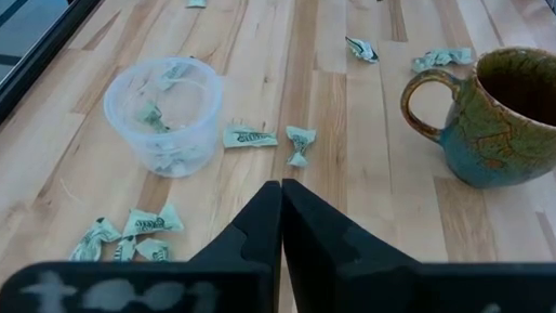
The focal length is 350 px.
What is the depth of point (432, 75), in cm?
30.9
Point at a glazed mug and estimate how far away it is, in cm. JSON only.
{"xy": [520, 125], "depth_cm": 26.0}
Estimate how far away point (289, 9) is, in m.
0.550
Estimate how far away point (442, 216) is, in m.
0.329
